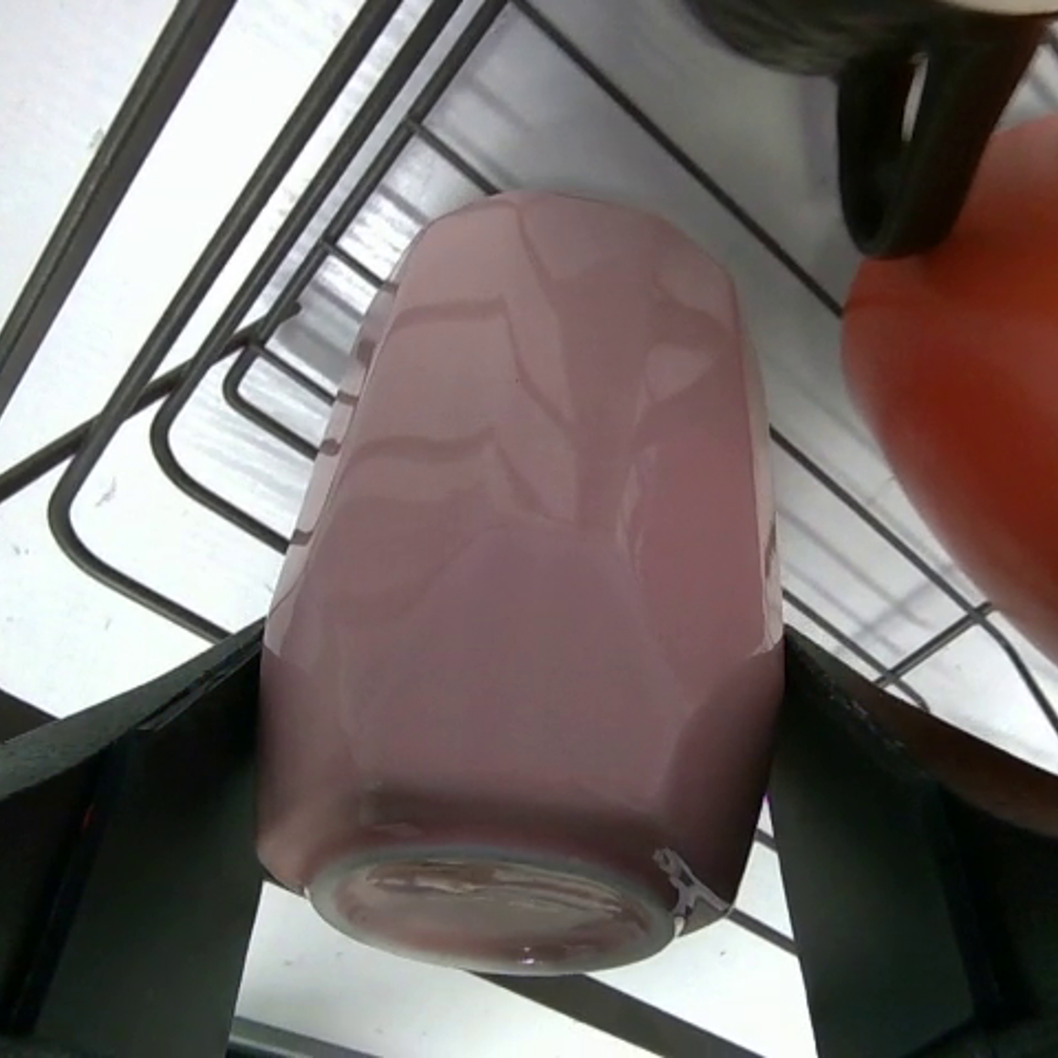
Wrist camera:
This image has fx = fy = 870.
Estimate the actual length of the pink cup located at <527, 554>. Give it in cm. 12.6 centimeters.
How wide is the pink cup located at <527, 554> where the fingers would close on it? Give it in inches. 2.7 inches.
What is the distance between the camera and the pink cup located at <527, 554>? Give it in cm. 11.0 centimeters.
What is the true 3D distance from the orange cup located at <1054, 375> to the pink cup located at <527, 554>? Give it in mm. 80 millimeters.
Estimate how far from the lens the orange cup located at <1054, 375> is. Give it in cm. 12.2 centimeters.
